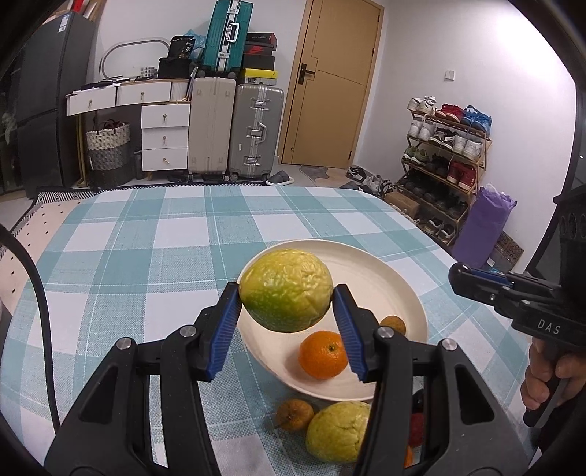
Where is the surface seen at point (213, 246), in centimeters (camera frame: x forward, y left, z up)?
(30.2, 10.2, -2.3)

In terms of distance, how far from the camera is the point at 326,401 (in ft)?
0.486

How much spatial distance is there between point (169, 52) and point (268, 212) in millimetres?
1689

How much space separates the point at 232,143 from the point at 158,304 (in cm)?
160.1

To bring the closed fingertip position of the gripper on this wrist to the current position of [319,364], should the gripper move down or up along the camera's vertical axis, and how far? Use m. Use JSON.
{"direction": "down", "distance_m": 0.071}

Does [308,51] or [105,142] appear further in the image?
[308,51]

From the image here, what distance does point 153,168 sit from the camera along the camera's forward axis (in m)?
1.506

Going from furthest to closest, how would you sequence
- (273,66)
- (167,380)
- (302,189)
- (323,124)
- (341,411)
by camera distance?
(323,124), (273,66), (302,189), (341,411), (167,380)

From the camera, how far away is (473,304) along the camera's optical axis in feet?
0.889

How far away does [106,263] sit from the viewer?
0.728 ft

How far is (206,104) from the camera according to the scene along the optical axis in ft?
4.488

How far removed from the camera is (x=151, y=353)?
62 millimetres

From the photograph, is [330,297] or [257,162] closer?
[330,297]

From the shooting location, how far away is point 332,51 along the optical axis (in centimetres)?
175.0

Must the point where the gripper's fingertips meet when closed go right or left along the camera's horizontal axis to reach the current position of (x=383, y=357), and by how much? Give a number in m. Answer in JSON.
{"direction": "right", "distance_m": 0.034}

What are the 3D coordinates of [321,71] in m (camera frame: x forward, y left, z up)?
(1.862, -0.351, 1.604)

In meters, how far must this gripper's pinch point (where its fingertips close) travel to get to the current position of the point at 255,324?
0.094

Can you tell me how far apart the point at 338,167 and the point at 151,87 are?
85.72 inches

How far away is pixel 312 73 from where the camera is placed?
1851 mm

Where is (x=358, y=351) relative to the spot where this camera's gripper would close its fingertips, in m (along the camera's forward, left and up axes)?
(-0.060, -0.026, -0.010)

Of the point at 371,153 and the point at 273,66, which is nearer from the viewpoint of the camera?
the point at 273,66

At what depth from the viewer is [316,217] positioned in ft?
1.406

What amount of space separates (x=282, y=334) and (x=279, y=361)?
3.0cm

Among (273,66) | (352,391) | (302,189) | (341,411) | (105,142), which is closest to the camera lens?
(341,411)

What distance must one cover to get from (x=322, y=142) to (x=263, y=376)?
8.132 ft

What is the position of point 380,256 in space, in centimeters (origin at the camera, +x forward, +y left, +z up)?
(35.1, -15.6, -4.5)

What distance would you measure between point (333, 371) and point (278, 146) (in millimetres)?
2300
